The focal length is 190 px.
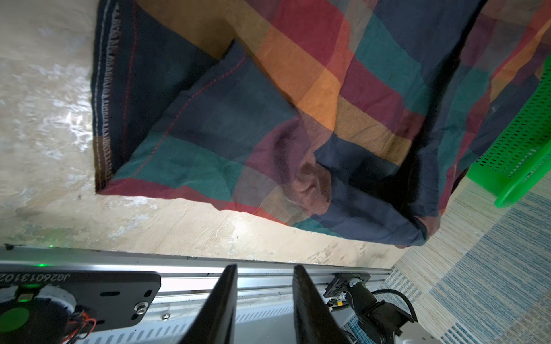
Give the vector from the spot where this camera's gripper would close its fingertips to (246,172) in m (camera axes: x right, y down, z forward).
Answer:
(-0.016, -0.046, 0.081)

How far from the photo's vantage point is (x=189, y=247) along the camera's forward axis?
0.709 feet

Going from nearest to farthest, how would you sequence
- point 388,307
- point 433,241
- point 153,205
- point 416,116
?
point 153,205 → point 416,116 → point 388,307 → point 433,241

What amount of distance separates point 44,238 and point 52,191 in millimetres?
42

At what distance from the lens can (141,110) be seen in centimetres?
13.0

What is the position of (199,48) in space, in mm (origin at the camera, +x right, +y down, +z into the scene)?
(-40, -69, 121)

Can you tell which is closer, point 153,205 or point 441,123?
point 153,205

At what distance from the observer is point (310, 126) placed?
0.18 m

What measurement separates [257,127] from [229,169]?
0.133 ft

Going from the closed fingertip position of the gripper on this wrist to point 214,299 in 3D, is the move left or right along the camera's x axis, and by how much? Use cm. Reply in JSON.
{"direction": "left", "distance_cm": 1.7}

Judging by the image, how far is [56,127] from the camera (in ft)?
0.40

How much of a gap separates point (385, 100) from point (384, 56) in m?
0.05

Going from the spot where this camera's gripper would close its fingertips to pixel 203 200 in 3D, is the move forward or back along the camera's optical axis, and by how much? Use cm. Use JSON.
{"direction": "forward", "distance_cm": 7.1}

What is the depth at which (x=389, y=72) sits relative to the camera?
0.698 ft

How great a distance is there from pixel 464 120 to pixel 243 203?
1.113 feet

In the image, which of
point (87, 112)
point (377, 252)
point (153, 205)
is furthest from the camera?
point (377, 252)

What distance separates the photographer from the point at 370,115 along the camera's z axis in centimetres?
22.9

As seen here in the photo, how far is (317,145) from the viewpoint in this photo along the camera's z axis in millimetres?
202

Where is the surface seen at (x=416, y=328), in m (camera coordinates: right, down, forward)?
(0.303, 0.301, 0.383)

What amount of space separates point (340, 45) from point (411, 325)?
0.51 m

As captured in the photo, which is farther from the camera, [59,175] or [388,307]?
[388,307]

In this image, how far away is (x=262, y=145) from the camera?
0.17 meters

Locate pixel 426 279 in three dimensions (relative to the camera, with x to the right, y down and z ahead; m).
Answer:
(0.547, 0.358, 0.649)

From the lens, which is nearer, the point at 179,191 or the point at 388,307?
the point at 179,191

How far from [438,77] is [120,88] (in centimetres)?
35.6

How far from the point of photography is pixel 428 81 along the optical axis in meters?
0.25

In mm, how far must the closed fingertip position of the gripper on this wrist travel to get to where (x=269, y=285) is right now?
291
